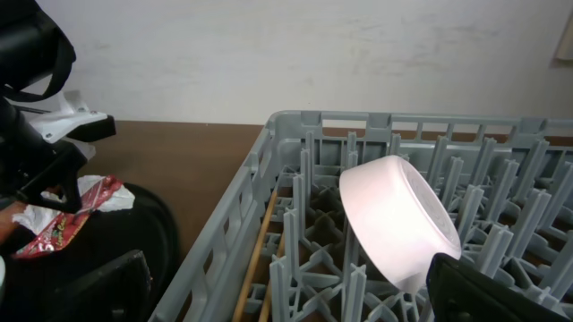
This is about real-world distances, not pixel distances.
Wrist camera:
(1) Calculate the distance from the spot at pixel column 354, row 269 to the spot at pixel column 236, row 302. Tell me briefly.
Solution: roughly 11.9 cm
(2) I want to know how far the spot at pixel column 236, row 302 is from the camera. Tell me briefly.
Solution: Somewhere near 25.0 cm.
(3) Work out whether the spot at pixel column 366, row 176 or the spot at pixel column 218, row 38 is the more distant one. Tell me briefly.
Solution: The spot at pixel column 218, row 38 is further.
(4) In terms of distance from the camera, does the spot at pixel column 354, row 269 exceed the spot at pixel column 466, row 221? (Y/N)
Solution: N
(5) Would you say the spot at pixel column 94, row 32 or the spot at pixel column 384, row 214 is farther from the camera? Tell me briefly.
Solution: The spot at pixel column 94, row 32.
